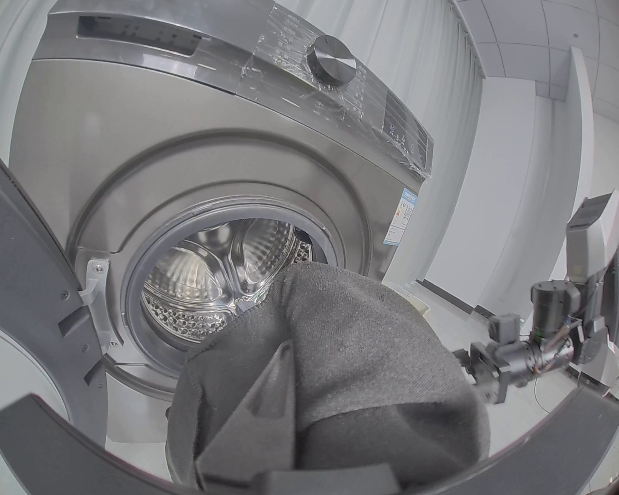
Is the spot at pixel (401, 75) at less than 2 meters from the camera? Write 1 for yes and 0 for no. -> 1
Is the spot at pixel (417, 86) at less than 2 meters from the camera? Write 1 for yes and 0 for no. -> 1
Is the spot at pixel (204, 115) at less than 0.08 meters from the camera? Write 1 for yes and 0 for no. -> 0
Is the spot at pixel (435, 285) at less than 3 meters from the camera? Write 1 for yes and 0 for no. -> 1
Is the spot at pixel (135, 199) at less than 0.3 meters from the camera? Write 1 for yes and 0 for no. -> 1
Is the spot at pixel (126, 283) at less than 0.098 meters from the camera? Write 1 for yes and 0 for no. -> 0
